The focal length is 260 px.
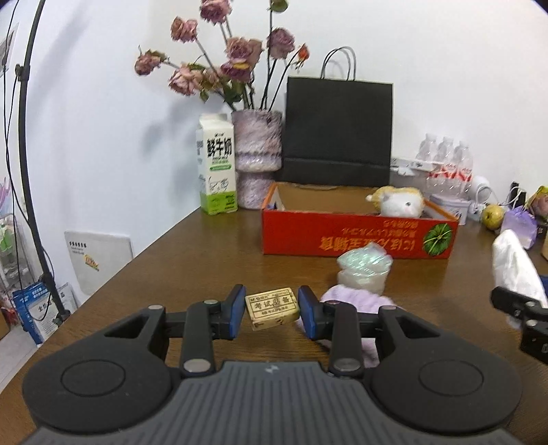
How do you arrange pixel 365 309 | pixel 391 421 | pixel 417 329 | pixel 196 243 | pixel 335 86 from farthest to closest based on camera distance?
pixel 335 86 → pixel 196 243 → pixel 365 309 → pixel 417 329 → pixel 391 421

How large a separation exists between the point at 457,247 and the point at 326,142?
0.370m

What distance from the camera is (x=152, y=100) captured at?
0.673 m

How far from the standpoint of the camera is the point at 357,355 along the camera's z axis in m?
0.064

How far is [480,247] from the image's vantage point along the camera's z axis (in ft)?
1.346

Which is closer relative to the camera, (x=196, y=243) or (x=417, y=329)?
(x=417, y=329)

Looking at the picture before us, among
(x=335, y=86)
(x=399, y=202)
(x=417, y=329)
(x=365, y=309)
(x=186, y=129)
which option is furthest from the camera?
(x=186, y=129)

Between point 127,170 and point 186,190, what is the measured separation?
245 millimetres

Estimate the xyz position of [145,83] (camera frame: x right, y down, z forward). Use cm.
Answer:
(-41.0, -46.8, 65.2)

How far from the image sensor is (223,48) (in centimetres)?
59.8

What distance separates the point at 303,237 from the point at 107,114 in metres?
0.816

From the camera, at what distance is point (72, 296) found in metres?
1.012

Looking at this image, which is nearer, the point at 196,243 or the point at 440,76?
the point at 196,243

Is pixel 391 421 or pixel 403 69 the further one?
pixel 403 69

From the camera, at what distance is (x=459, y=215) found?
0.538 meters

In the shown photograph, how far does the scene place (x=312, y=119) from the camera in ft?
1.795

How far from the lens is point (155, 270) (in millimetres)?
339

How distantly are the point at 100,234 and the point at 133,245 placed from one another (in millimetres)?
165

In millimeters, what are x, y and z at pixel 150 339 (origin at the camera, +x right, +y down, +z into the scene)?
(-39, 35, 69)

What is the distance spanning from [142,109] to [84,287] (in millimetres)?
887

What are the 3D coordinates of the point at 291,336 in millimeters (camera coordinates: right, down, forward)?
(18, 103, 229)

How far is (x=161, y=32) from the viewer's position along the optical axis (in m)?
0.585

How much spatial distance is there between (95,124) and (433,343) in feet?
3.394
